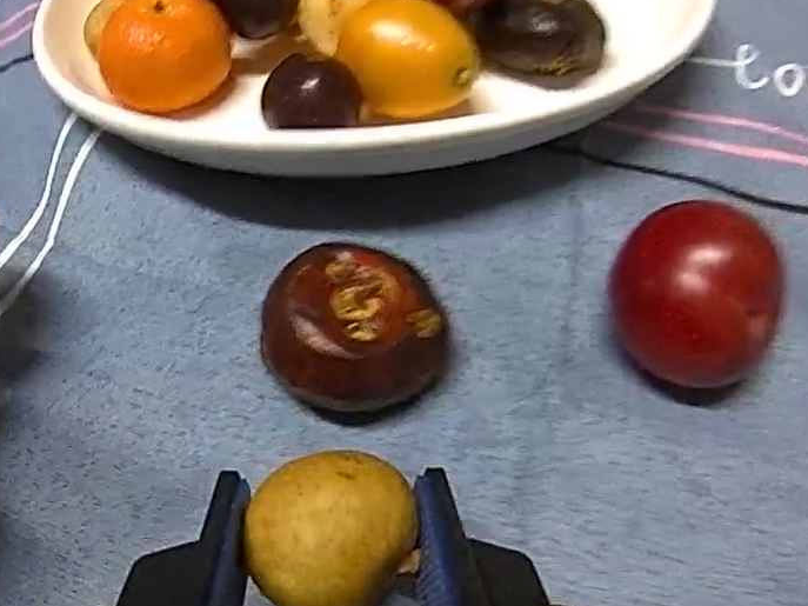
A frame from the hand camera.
To fit around the dark brown fruit at [354, 327], the fingers should spread 4.1 centimetres.
Of the white plate and the small yellow fruit at [329, 537], the one in front from the camera's view is the small yellow fruit.
The picture puts the red plum at a depth of 13.3 centimetres.
